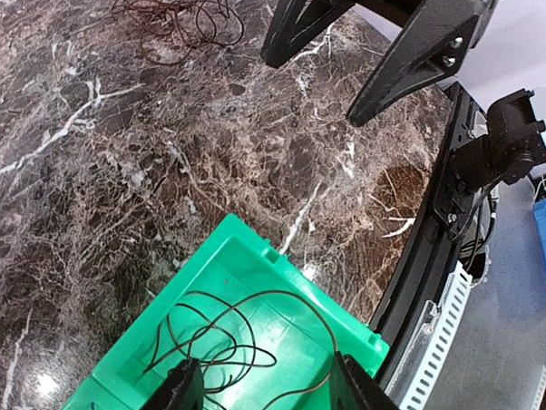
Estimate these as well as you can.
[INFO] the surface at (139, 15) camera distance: 28.3 cm
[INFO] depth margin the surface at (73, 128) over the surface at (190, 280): 7.2 cm
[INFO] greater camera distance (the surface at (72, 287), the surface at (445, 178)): the surface at (445, 178)
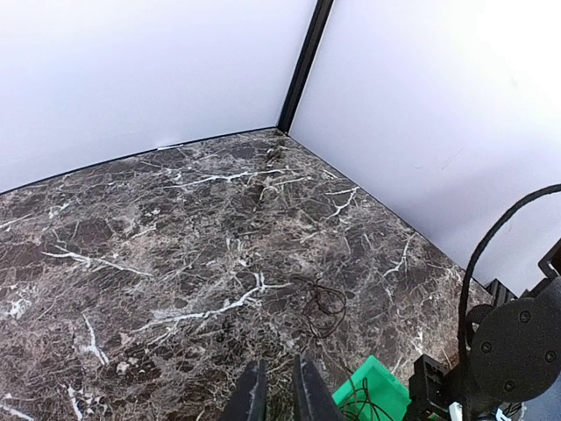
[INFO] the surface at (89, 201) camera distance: 43.2 cm
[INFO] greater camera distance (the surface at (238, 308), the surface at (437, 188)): the surface at (437, 188)
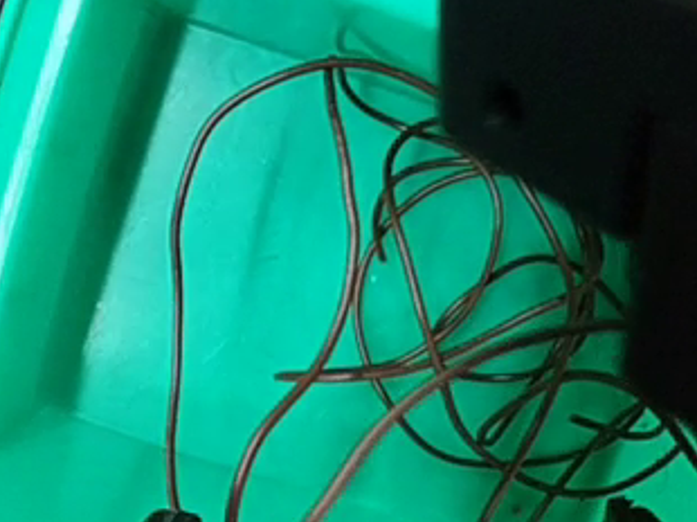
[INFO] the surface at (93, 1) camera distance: 12.8 cm
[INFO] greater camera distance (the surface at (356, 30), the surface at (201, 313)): the surface at (201, 313)
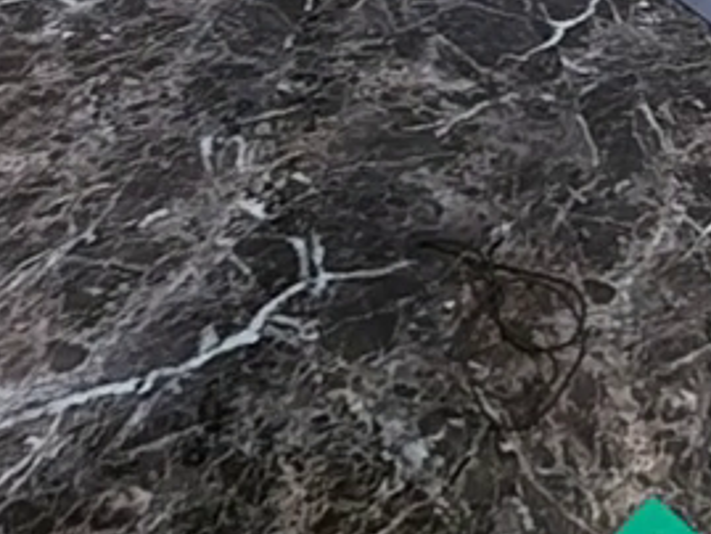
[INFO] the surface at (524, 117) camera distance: 49.8 cm
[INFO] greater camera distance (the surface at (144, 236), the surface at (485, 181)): the surface at (485, 181)
